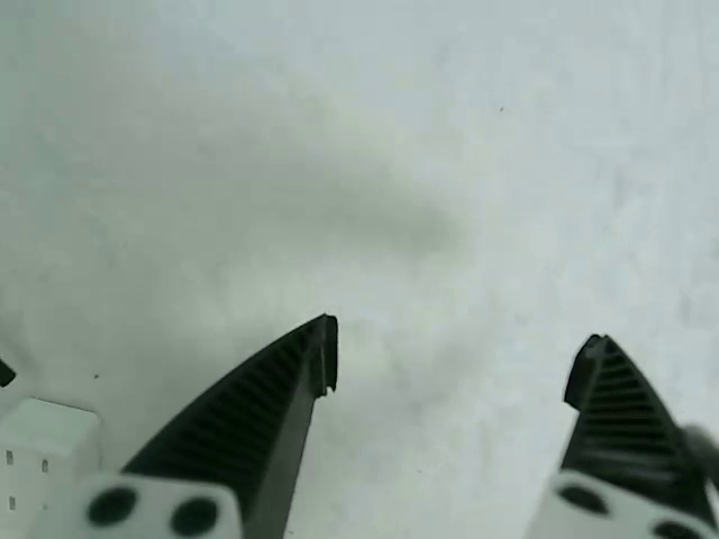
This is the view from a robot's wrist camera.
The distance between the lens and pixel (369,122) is 0.16 m.
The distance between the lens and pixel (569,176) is 0.16 m.
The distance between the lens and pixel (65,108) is 0.17 m.
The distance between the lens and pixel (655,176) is 0.15 m.
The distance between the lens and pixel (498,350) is 0.18 m.
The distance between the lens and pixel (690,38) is 0.14 m.
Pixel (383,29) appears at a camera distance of 0.15 m.
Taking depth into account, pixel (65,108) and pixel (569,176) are 0.16 m apart.
